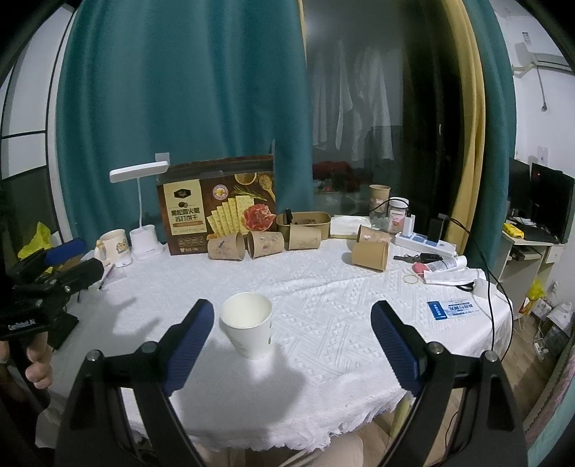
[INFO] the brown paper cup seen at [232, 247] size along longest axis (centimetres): 10.1
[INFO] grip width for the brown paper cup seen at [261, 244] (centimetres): 6.1
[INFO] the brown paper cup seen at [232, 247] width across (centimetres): 6.0
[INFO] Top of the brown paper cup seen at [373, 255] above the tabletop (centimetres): 6.7
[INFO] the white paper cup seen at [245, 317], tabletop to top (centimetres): 8.2
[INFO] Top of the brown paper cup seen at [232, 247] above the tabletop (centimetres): 6.3
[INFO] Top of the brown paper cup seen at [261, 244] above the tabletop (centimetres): 6.6
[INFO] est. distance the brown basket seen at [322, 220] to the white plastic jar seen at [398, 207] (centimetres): 25.8
